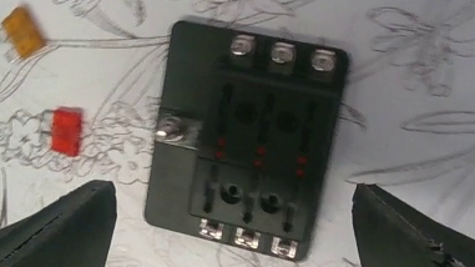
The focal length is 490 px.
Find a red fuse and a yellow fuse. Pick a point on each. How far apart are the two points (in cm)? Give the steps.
Red fuse: at (66, 119), depth ≈ 21.0 cm
Yellow fuse: at (21, 31), depth ≈ 20.6 cm
Gap across the image ≈ 4.1 cm
Depth gap = 21.0 − 20.6 = 0.4 cm
Total distance = √(gap across the image² + depth gap²) = √(4.1² + 0.4²) = 4.1 cm
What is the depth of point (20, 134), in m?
0.218
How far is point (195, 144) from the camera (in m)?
0.195
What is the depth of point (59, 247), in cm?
10.3
